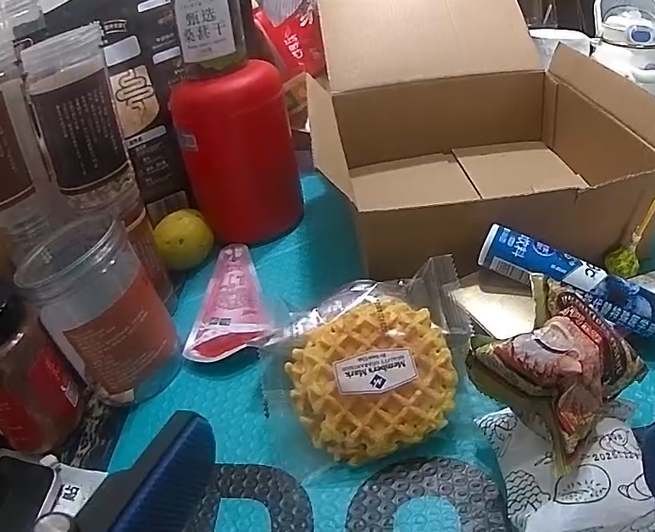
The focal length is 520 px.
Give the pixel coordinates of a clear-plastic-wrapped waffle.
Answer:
[370, 369]

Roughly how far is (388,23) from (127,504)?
0.545 m

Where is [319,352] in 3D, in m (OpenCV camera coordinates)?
(-0.005, 0.047, 0.282)

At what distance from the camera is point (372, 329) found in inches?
11.15

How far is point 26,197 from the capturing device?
1.053 feet

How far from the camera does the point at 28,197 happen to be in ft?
1.057

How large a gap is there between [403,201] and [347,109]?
0.117 m

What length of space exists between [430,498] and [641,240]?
25.8 centimetres

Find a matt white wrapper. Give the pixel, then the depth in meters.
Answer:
[569,495], 0.189 meters

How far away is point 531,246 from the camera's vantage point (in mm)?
301

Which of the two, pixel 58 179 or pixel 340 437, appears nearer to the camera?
pixel 340 437

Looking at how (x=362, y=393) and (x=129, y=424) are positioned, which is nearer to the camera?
(x=362, y=393)

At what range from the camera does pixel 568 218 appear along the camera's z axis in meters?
0.326

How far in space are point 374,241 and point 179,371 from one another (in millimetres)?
166

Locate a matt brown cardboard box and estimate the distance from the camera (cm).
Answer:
(494, 165), 51.2 cm

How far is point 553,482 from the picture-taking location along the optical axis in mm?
201

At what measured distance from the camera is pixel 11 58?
28.7 centimetres

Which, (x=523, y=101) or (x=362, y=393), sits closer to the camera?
(x=362, y=393)

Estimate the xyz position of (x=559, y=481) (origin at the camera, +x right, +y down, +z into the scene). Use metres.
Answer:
(0.099, 0.096, 0.198)

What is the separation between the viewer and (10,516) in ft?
0.851
